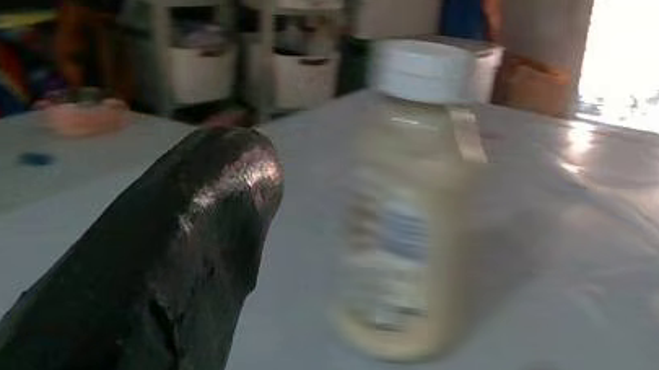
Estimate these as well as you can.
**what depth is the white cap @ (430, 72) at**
25.1cm.

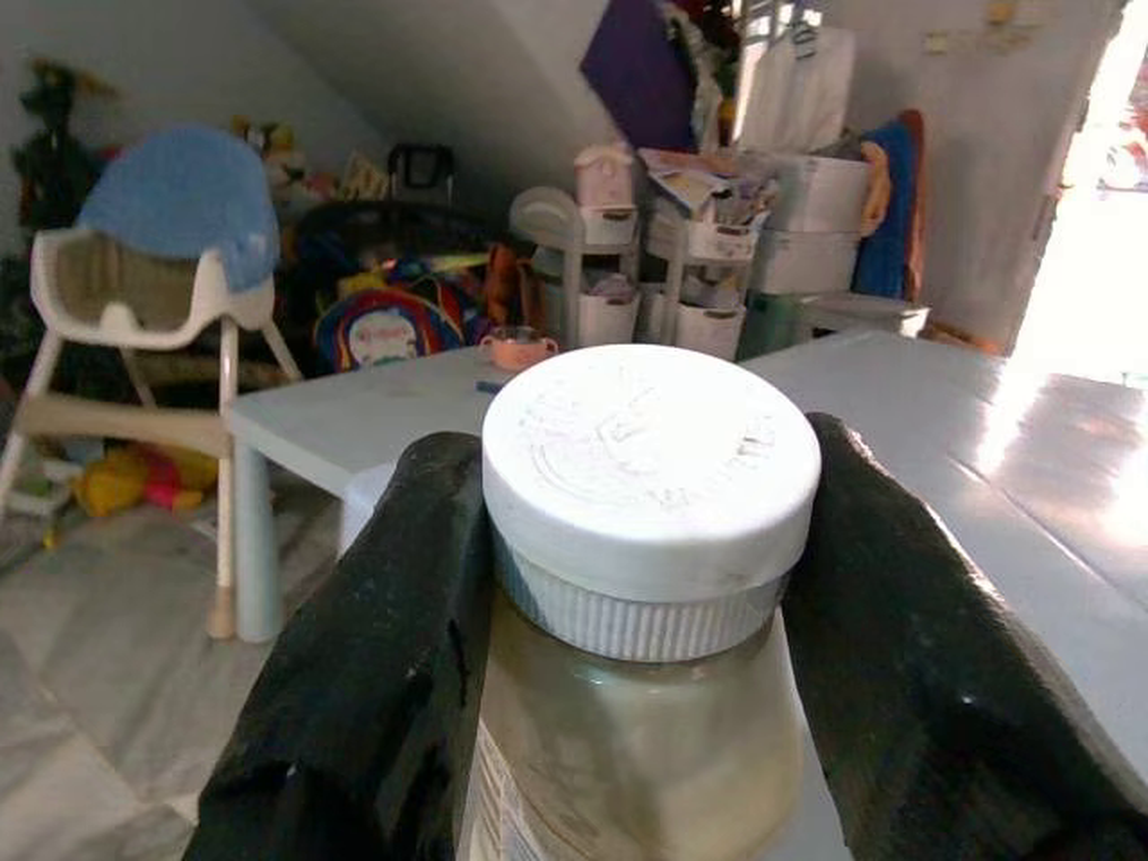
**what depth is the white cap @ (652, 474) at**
7.2cm.

